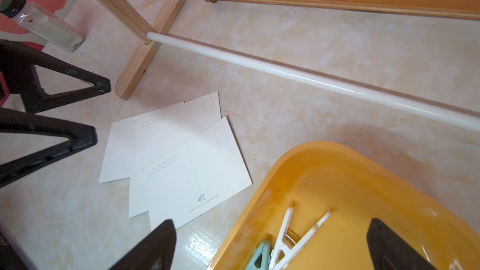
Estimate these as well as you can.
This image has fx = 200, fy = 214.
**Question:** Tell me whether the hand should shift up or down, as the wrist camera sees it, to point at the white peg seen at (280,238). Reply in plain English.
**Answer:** Direction: down.

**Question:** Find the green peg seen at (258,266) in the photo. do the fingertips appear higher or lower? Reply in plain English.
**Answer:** The fingertips are higher in the photo.

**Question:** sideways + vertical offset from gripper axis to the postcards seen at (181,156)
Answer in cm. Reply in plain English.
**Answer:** The gripper should go 12.5 centimeters left and 8.0 centimeters down.

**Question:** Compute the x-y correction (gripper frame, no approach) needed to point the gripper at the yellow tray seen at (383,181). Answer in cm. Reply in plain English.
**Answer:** Go 8.8 centimeters right and 2.1 centimeters down.

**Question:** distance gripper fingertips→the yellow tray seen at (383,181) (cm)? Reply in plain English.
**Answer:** 10.6 centimeters in a straight line.

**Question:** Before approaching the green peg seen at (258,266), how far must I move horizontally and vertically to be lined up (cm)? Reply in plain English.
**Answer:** Shift it 1.2 centimeters left and 12.3 centimeters down.

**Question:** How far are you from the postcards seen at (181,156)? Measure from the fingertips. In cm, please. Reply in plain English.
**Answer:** About 22.0 centimeters straight-line.

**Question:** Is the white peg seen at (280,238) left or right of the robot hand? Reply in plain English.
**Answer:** Right!

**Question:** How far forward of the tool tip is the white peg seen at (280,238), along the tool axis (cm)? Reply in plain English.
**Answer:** 6.6 centimeters along the approach axis.

